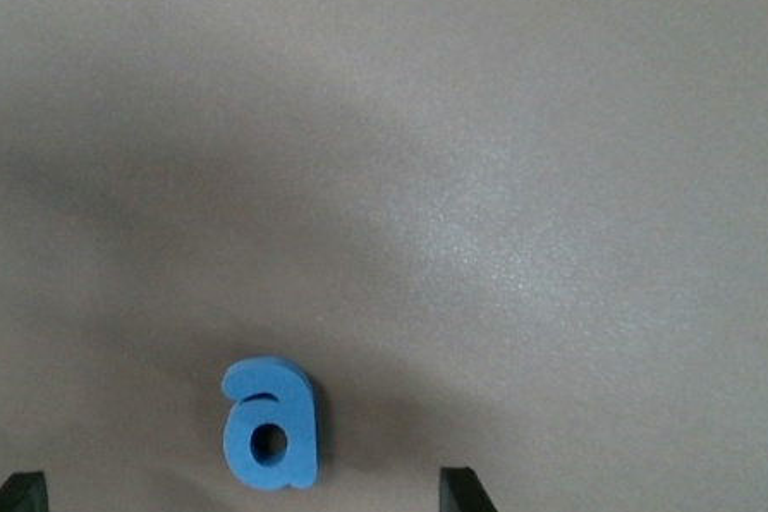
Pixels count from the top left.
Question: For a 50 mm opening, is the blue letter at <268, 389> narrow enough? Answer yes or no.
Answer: Yes.

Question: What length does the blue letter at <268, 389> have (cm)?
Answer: 3.4 cm.

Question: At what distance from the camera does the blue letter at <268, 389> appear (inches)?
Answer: 6.5 in.

